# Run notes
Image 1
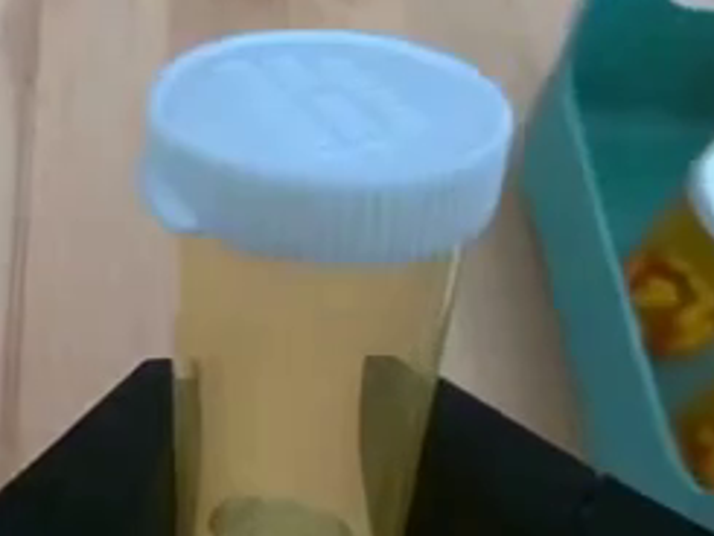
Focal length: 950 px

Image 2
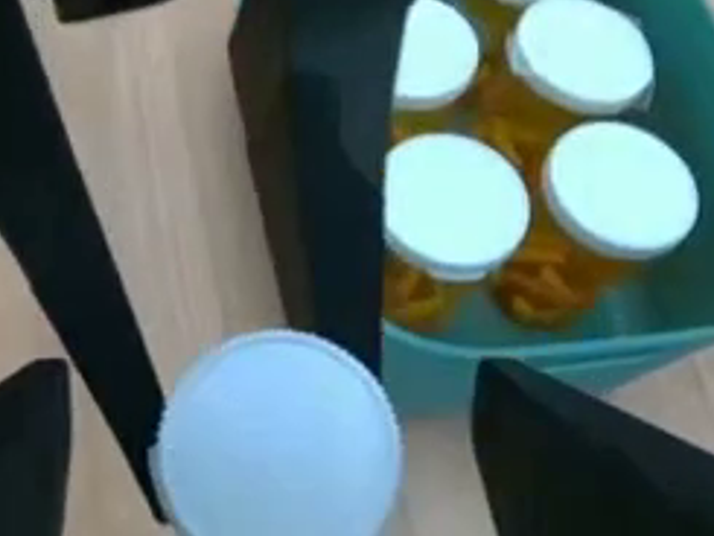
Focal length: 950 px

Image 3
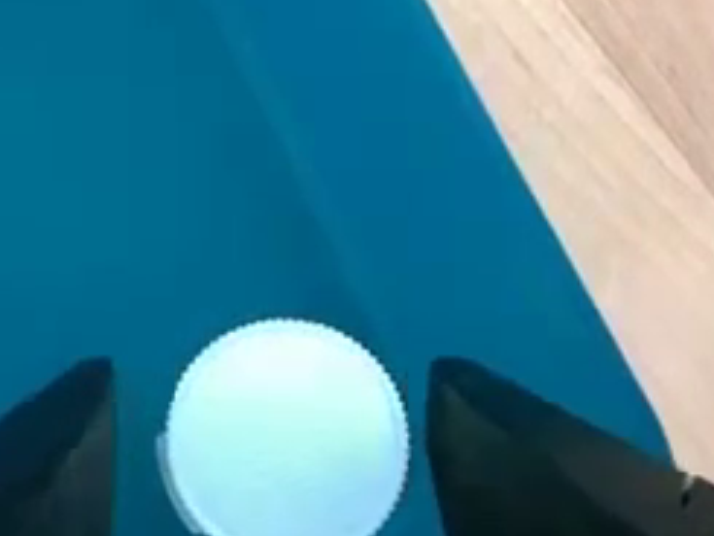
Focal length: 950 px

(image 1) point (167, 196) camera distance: 6.2 cm
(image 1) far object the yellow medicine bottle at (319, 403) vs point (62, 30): Point (62, 30)
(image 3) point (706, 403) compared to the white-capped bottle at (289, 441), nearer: The white-capped bottle at (289, 441)
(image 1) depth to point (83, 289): 27.5 cm
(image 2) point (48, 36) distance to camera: 36.1 cm
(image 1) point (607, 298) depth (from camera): 27.7 cm
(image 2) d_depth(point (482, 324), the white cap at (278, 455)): 23.6 cm
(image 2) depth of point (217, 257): 33.0 cm
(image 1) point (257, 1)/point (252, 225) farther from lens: Point (257, 1)
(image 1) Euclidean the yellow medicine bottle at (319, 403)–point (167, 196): 1.9 cm
